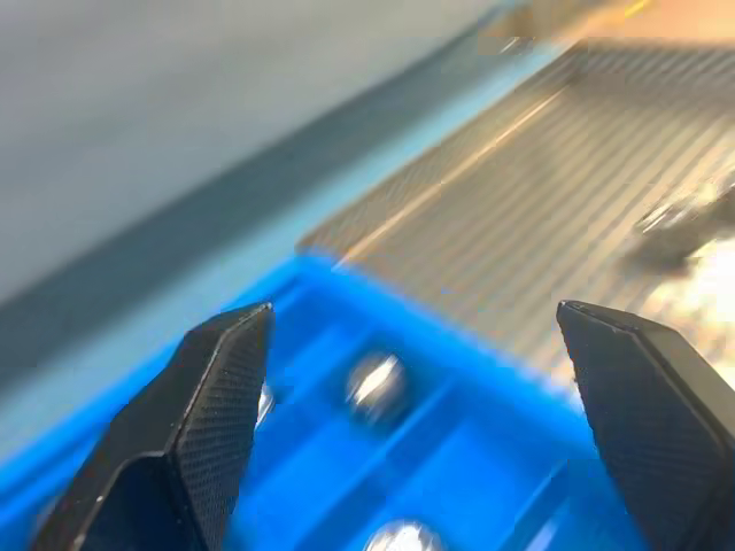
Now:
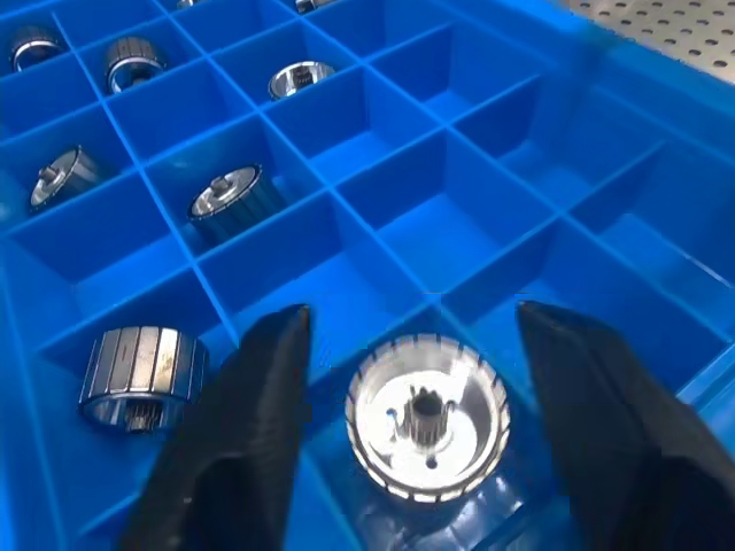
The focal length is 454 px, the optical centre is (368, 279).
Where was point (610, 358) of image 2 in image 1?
on the gripper
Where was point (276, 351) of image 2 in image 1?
on the gripper
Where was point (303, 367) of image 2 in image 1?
on the gripper
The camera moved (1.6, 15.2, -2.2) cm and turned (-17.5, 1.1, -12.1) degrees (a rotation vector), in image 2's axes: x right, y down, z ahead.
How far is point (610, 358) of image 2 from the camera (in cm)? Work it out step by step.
Match in image 1: it moves with the camera, so can't triangulate
Depth by eye ≈ 7.2 cm
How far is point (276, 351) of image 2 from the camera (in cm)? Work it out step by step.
Match in image 1: it moves with the camera, so can't triangulate
Depth by eye ≈ 8.2 cm
